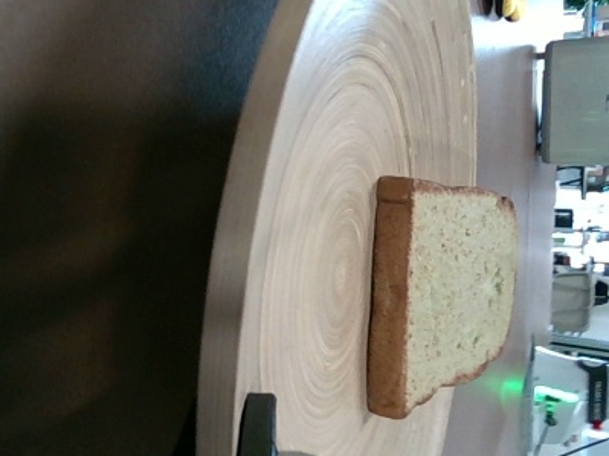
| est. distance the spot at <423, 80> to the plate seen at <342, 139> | 7.8cm |
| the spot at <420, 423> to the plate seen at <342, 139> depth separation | 11.3cm |
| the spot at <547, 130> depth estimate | 118.8cm |
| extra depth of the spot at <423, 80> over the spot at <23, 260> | 16.2cm |
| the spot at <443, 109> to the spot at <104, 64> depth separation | 17.1cm |
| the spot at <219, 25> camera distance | 19.0cm |
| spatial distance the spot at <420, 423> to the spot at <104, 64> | 28.2cm |
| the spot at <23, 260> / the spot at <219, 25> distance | 10.2cm |
